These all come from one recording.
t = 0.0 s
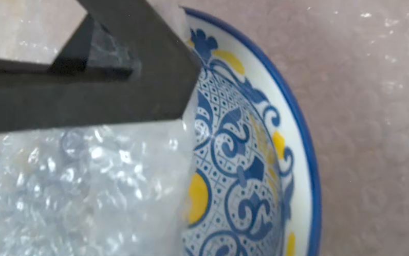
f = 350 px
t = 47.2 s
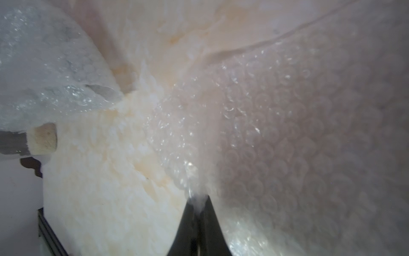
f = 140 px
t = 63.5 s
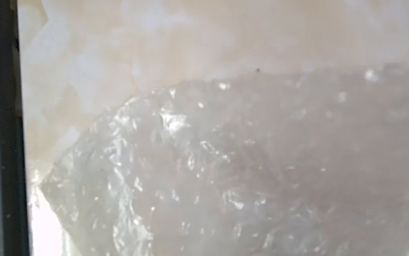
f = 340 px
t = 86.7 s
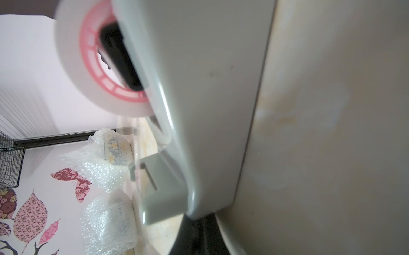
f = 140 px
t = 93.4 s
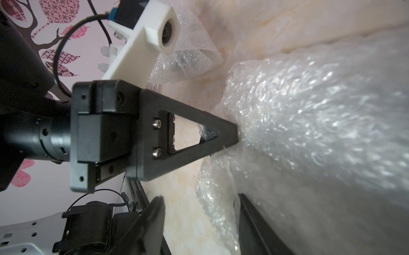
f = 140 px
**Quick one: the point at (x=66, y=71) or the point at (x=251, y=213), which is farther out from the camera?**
point at (x=66, y=71)

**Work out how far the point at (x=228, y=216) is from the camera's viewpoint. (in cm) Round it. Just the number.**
10

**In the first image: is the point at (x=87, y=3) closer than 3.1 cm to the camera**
nope

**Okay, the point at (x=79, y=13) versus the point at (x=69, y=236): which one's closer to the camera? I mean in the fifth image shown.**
point at (x=69, y=236)

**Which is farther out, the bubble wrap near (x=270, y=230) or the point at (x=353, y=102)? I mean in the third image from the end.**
point at (x=353, y=102)

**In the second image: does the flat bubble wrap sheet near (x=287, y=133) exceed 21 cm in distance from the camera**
nope

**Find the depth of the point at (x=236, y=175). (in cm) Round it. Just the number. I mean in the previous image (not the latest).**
7

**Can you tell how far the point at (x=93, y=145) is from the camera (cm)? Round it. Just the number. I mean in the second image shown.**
23

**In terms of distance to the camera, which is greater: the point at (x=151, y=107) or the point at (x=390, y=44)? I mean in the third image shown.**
point at (x=390, y=44)

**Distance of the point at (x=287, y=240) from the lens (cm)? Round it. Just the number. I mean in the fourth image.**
6

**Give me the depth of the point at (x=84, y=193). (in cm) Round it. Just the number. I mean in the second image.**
26

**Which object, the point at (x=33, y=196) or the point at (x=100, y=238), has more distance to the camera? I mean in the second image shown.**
point at (x=33, y=196)

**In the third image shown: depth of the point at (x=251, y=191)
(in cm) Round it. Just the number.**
11

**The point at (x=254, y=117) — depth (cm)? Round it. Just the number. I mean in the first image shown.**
11

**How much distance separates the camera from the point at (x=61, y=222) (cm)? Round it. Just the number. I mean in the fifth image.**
26

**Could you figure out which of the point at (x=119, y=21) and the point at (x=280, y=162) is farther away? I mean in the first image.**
point at (x=280, y=162)

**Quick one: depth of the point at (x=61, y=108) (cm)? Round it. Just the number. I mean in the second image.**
16

